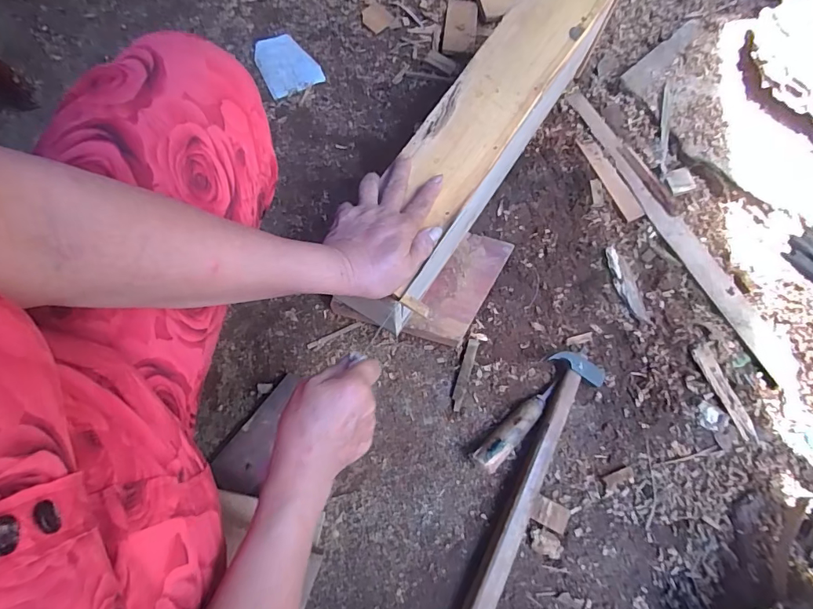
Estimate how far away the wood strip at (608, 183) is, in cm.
68.8
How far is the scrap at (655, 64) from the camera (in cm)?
72.0
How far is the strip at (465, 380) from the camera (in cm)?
60.0
